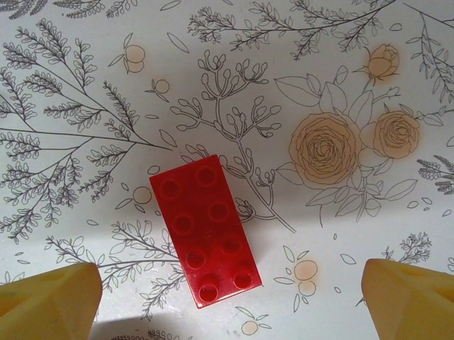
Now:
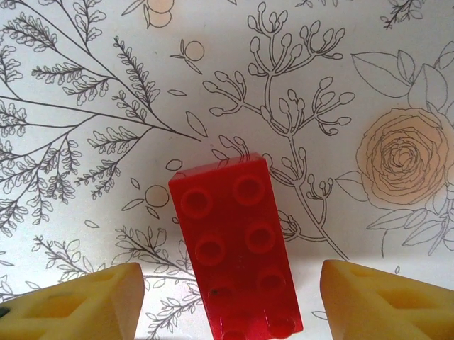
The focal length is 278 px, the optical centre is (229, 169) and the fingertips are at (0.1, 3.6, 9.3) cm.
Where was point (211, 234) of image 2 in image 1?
[183, 211]
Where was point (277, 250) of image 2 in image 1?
[232, 220]
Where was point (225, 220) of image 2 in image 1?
[192, 200]
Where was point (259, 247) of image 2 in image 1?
[218, 218]
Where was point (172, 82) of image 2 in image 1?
[148, 109]
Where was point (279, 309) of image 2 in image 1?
[240, 266]
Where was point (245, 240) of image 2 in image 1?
[208, 214]
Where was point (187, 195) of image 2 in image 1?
[163, 184]
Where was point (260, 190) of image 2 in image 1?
[214, 176]
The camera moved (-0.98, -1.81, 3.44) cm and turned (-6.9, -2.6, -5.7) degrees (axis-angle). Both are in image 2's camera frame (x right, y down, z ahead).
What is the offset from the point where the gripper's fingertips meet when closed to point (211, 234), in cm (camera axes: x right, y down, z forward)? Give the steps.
In image 1: (183, 211)
Lens distortion: small
Without the rotation = (183, 211) rotated by (6.9, 2.6, 5.7) degrees = (194, 173)
Shift in y = 173 − 234 = -61 px
Pixels from centre = 173 − 169 = 4 px
Depth = (focal length × move down − pixels from centre × move ahead) ÷ shift = (278 × (-1.81) − 4 × 3.44) ÷ (-61) = (-503.18 − 13.76) ÷ (-61) = -516.94 ÷ (-61) = 8.5 cm
Right of the camera = (x − centre x) × depth ÷ focal length = (211 − 229) × 8.5 ÷ 278 = -0.6 cm
Down from the camera = (y − centre y) × depth ÷ focal length = (234 − 169) × 8.5 ÷ 278 = 2.0 cm
From the fingertips = (right, down, depth) − fingertips = (-0.6, 2.0, 8.5) − (0.1, 3.6, 9.3) = (-0.7, -1.6, -0.8) cm
Would closing now pinch that exact spot? maybe
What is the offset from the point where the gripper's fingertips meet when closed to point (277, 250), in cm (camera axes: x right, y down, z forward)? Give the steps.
In image 1: (232, 220)
Lens distortion: small
Without the rotation = (232, 220) rotated by (6.9, 2.6, 5.7) degrees = (241, 187)
Shift in y = 187 − 250 = -63 px
Pixels from centre = 187 − 169 = 18 px
Depth = (focal length × move down − pixels from centre × move ahead) ÷ shift = (278 × (-1.81) − 18 × 3.44) ÷ (-63) = (-503.18 − 61.92) ÷ (-63) = -565.1 ÷ (-63) = 9.0 cm
Right of the camera = (x − centre x) × depth ÷ focal length = (277 − 229) × 9.0 ÷ 278 = 1.6 cm
Down from the camera = (y − centre y) × depth ÷ focal length = (250 − 169) × 9.0 ÷ 278 = 2.6 cm
From the fingertips = (right, down, depth) − fingertips = (1.6, 2.6, 9.0) − (0.1, 3.6, 9.3) = (1.5, -1.0, -0.3) cm
Would closing now pinch that exact spot? yes
